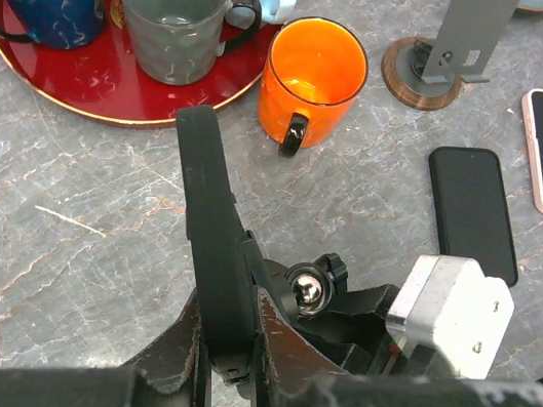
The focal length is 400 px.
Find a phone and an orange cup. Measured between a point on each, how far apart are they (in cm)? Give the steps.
Phone: at (473, 225), depth ≈ 40.3 cm
Orange cup: at (316, 66), depth ≈ 39.4 cm
Difference in the image plane ≈ 22.4 cm
Depth difference = 40.3 − 39.4 = 0.9 cm
Total distance = √(difference in the image plane² + depth difference²) = √(22.4² + 0.9²) = 22.4 cm
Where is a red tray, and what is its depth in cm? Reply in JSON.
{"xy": [97, 81], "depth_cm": 39.7}
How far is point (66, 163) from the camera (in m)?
0.38
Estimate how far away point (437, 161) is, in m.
0.42
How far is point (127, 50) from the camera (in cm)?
41.0
